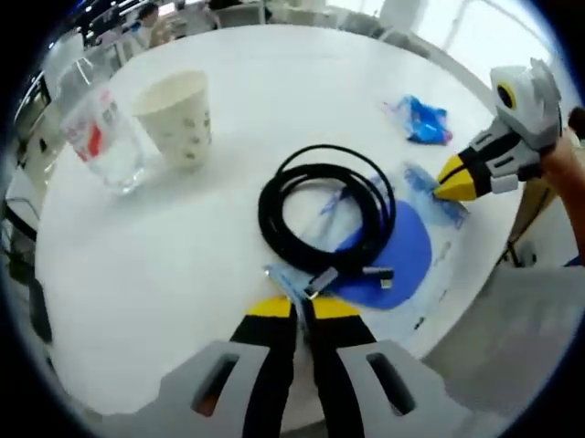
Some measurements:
How far into the scene is the surface at (333, 130), counting from the camera, in mm? Reply in plain English.
Answer: 215 millimeters, roughly.
Tell me the distance from the viewpoint to the surface at (259, 130). Give it in mm. Reply in plain English.
Answer: Looks like 200 millimeters.
What's farther from the viewpoint: the surface at (382, 219) or the surface at (279, 57)? Reply in plain English.
Answer: That's the surface at (279, 57).
If I'm looking through this camera, how far away is the surface at (234, 61), in mm? Reply in plain English.
Answer: I'd estimate 298 millimeters.
What is the distance between the camera and the surface at (291, 165), in mm? Reply in plain English.
Answer: That's 182 millimeters.
Guess how far the surface at (268, 313) is from the lens. Give it in mm. Reply in plain English.
Answer: It's 86 millimeters away.
